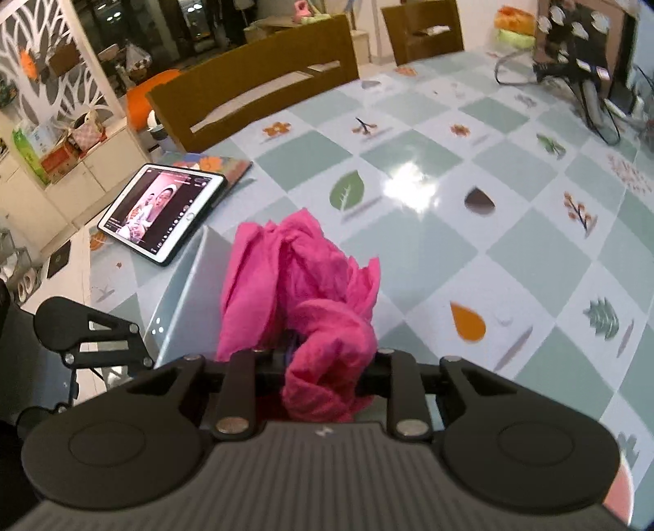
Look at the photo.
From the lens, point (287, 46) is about 48 cm away.
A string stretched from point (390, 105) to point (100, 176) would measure 209 cm.
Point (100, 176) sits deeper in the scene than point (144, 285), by 135 cm.
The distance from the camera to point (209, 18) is 319 cm.
